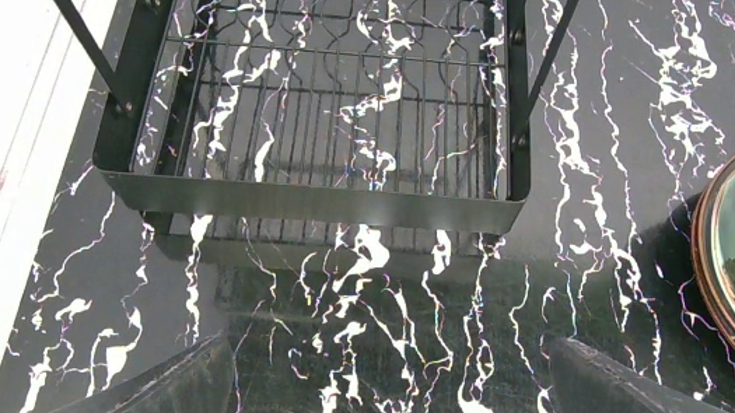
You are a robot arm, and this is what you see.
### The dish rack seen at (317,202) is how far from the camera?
Roughly 36.0cm.

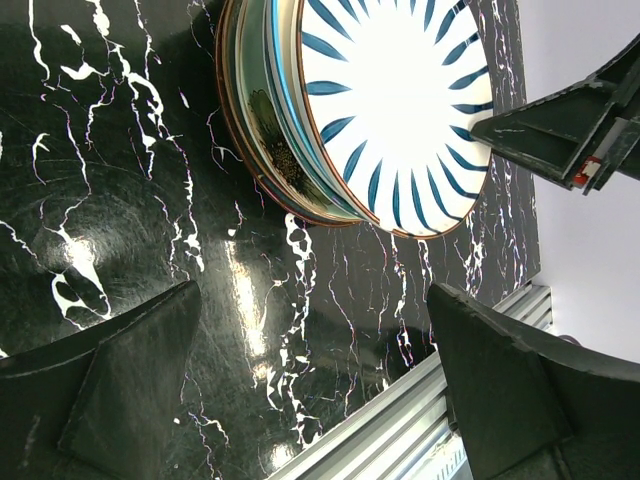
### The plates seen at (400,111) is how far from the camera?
Roughly 27.6cm.

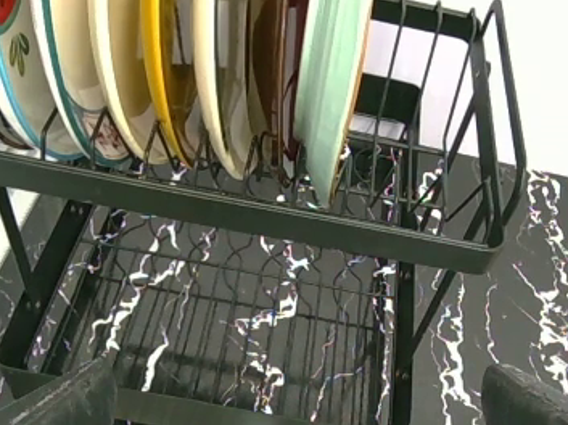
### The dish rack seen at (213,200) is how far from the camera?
Roughly 27.3cm.

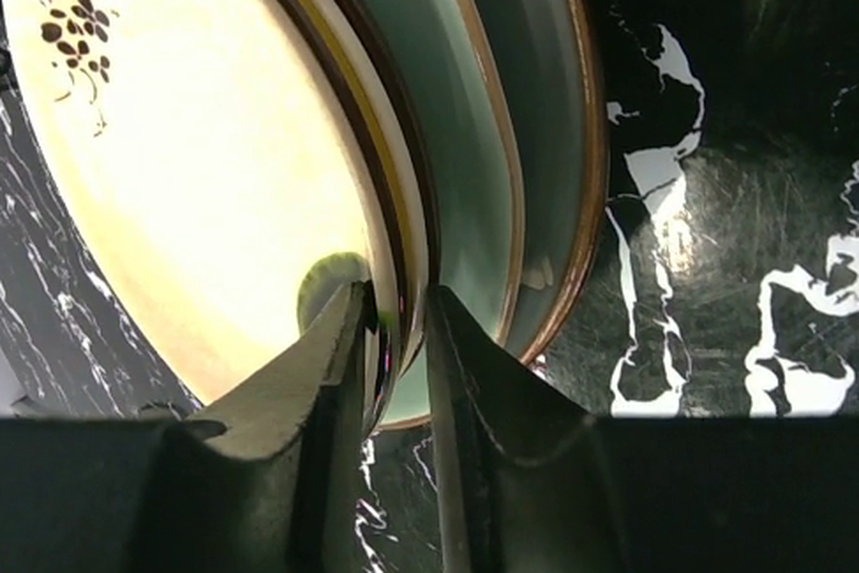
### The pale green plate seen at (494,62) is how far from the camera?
Roughly 12.7cm.

